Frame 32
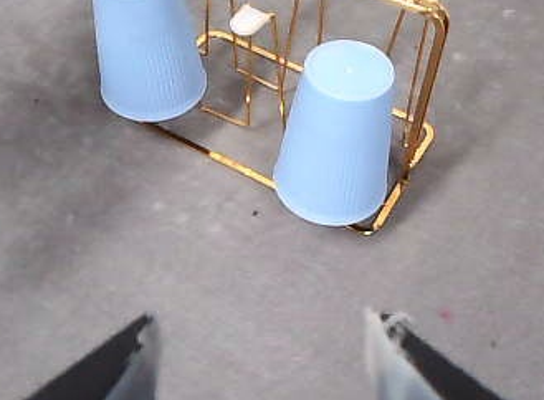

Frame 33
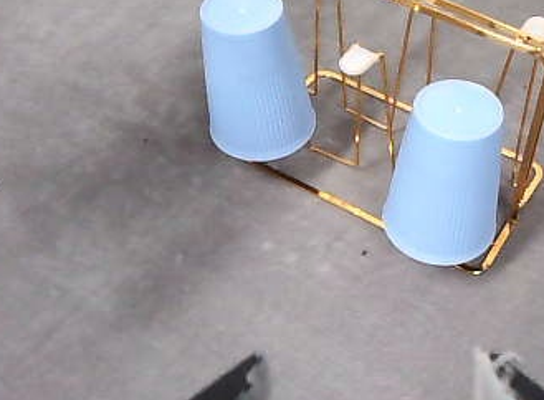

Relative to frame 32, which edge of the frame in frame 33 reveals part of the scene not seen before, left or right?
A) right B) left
B
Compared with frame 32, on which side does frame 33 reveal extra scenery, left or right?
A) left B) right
A
